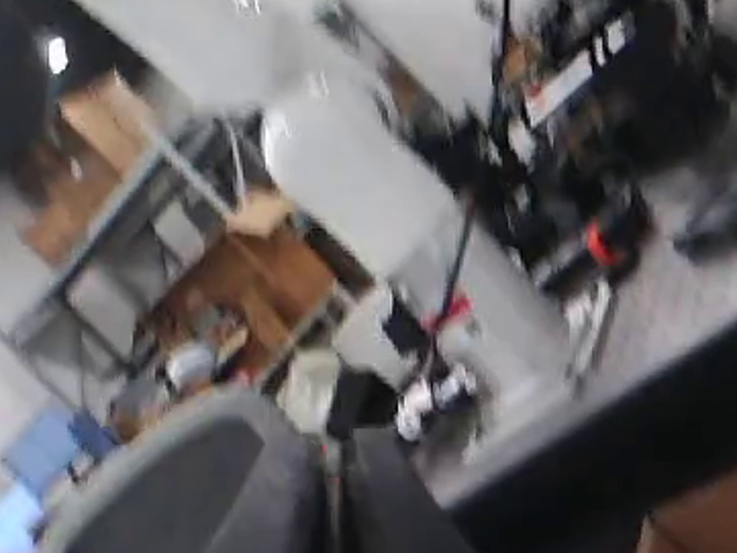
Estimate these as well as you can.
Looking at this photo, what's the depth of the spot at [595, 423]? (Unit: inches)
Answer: 28.0 in
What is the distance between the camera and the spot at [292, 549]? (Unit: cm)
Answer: 9.3 cm
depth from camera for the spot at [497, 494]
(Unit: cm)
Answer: 76.0 cm
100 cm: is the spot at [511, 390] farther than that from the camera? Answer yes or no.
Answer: No
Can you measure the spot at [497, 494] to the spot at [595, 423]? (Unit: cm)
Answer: 10.0 cm
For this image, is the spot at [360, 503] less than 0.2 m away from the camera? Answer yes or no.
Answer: Yes
